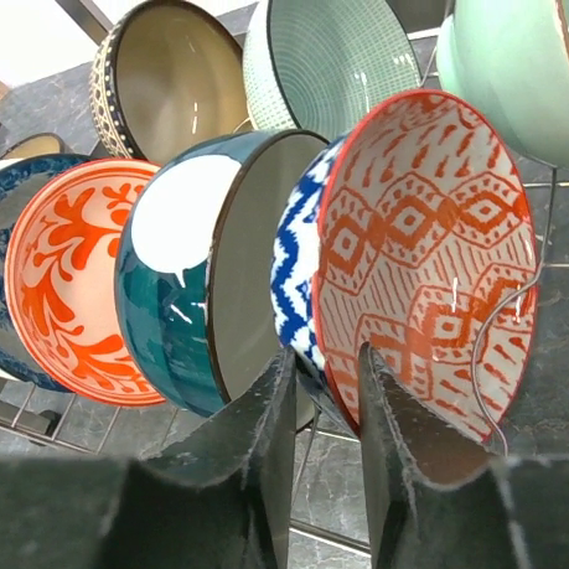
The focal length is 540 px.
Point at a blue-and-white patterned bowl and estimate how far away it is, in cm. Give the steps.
Pixel: (295, 253)
Opposite edges: (307, 168), (308, 394)
Size in the image = √((308 − 307)² + (394 − 168)²) = 226 px
Real size ≈ 5.9 cm
Distance from the camera = focal length × real size ÷ size in the image = 540 × 5.9 ÷ 226 = 14.1 cm
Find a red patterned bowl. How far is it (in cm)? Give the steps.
Pixel: (61, 257)
Opposite edges: (81, 167), (85, 396)
Size in the image = √((85 − 81)² + (396 − 167)²) = 229 px
Real size ≈ 9.9 cm
Distance from the camera = focal length × real size ÷ size in the image = 540 × 9.9 ÷ 229 = 23.3 cm
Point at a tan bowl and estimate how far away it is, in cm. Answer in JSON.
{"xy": [167, 65], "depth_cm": 30.5}
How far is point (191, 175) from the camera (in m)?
0.16
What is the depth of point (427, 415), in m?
0.10
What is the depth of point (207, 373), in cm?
15.4
